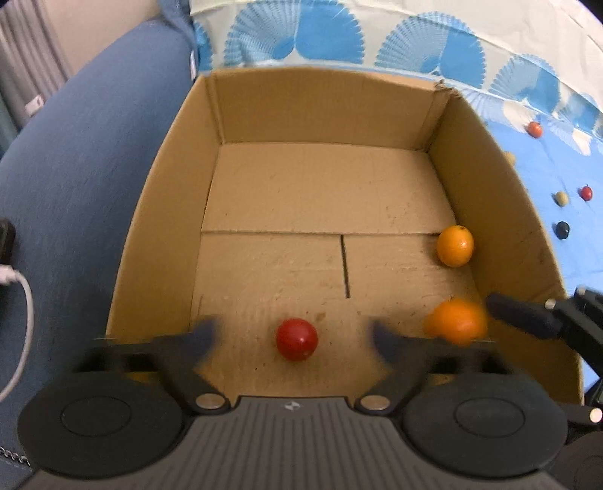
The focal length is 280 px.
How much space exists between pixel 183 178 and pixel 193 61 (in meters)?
0.332

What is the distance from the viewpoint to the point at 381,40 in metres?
0.401

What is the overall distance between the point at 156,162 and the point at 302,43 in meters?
0.418

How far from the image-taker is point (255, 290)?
233 mm

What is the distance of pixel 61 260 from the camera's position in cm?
14.3

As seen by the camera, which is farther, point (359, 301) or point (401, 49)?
point (401, 49)

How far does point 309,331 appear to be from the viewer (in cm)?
19.1

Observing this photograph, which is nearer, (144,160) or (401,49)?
(144,160)

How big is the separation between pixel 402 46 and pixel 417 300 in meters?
0.489

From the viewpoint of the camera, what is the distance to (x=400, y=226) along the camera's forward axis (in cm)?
26.6

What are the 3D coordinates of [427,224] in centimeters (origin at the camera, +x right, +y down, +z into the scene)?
(13.7, -2.9, 26.6)

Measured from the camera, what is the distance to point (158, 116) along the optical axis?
0.282 meters

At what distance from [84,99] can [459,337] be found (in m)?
0.416

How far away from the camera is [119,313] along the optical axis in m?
0.123

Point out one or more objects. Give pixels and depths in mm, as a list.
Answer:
- red tomato (297, 339): 186 mm
- open cardboard box (486, 169): 211 mm
- blue cushion (75, 181): 168 mm
- small orange (455, 245): 223 mm
- blurred orange (456, 320): 174 mm

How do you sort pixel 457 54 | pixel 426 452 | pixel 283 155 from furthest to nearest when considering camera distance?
1. pixel 457 54
2. pixel 283 155
3. pixel 426 452

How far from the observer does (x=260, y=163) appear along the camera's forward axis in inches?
11.87

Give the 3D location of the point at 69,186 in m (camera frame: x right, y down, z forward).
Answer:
(-0.176, -0.052, 0.162)
